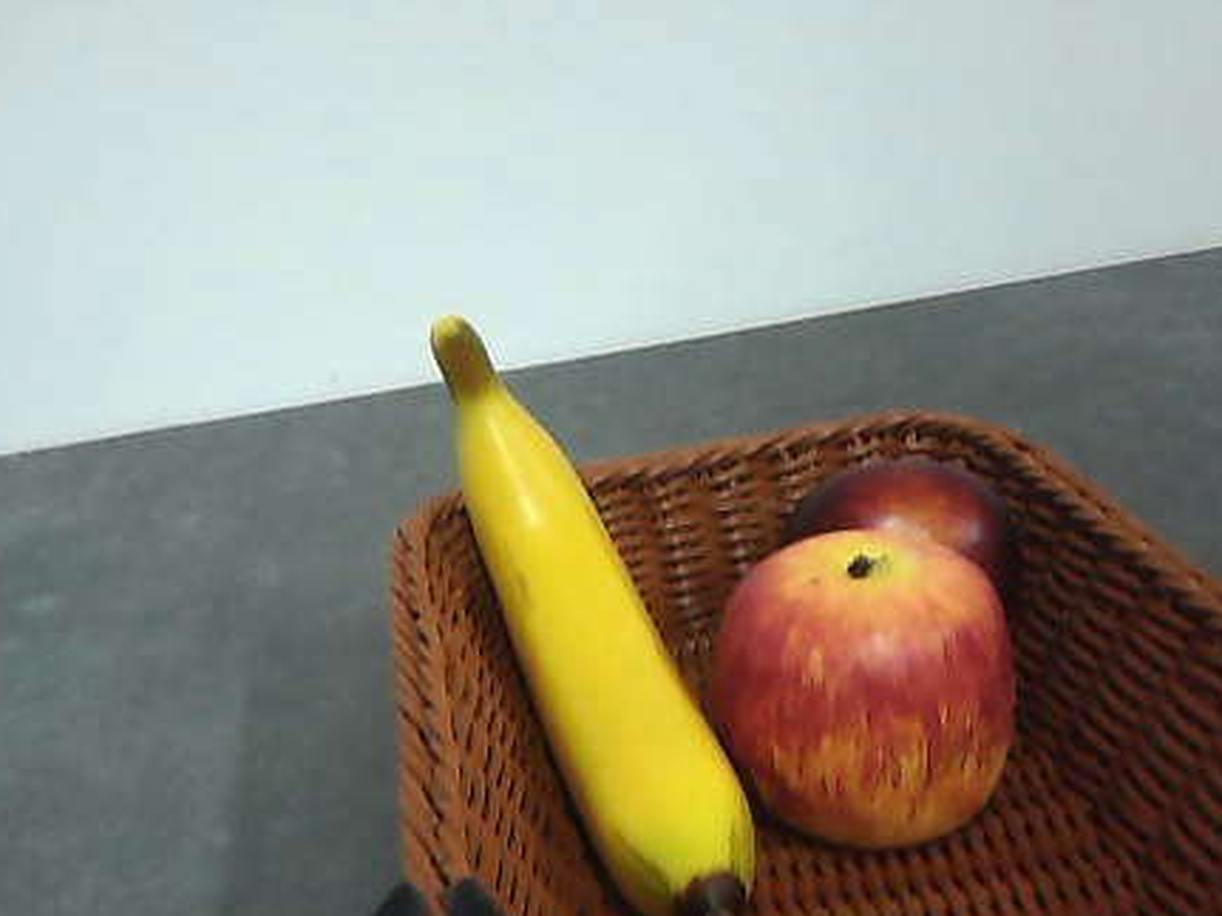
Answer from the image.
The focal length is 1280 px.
> Does the red apple located at column 869, row 682 fit in 0.036 metres of space side to side?
no
> Depth check: which is nearer the camera, the red apple located at column 869, row 682 or the darker fruit located at column 914, row 506?
The red apple is nearer the lens.
> So how far away from us is the banana located at column 599, row 639 in this picture in metres?
Its depth is about 0.34 metres.
